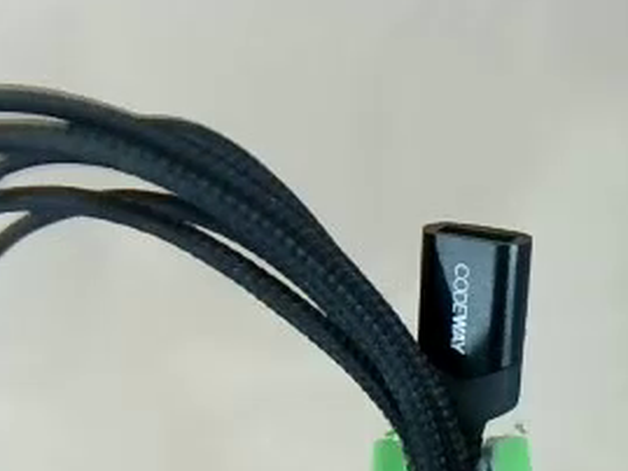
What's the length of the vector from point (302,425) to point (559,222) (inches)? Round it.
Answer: 5 in.
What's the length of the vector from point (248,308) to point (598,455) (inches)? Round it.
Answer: 6 in.
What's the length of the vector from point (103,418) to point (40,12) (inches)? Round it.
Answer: 6 in.
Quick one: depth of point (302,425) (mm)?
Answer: 324 mm.
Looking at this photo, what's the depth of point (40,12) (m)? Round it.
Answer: 0.31 m.
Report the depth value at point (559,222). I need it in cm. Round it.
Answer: 30 cm.
